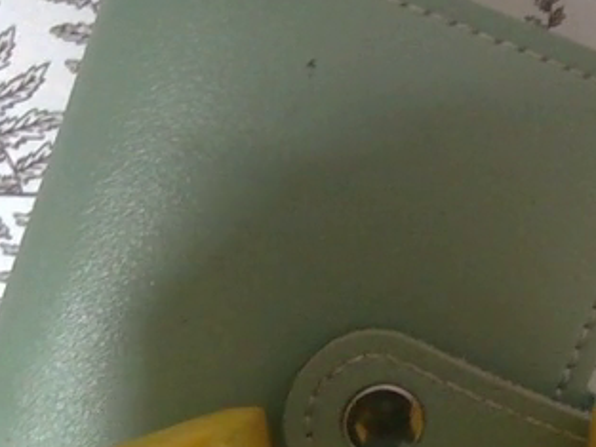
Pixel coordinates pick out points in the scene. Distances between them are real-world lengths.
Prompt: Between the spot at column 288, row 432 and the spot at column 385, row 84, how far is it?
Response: 4 centimeters

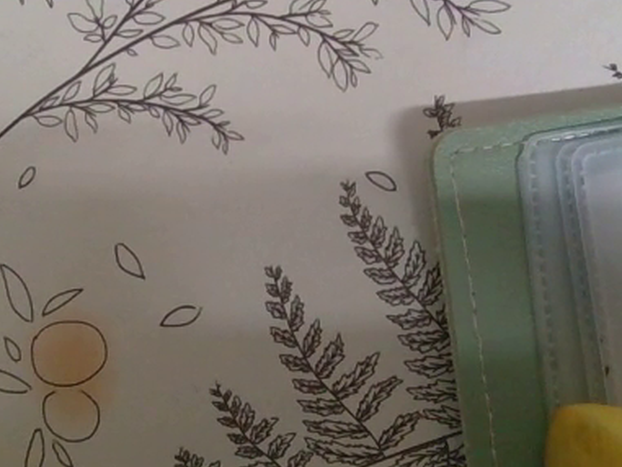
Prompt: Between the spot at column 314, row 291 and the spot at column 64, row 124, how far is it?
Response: 5 centimeters

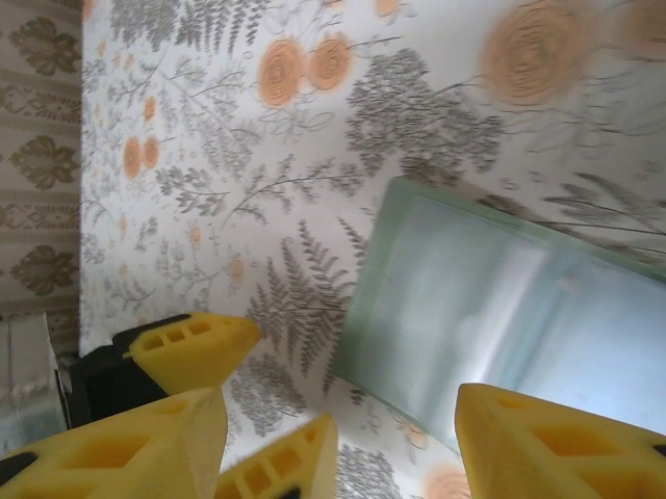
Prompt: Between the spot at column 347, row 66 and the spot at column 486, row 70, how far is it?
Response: 8 centimeters

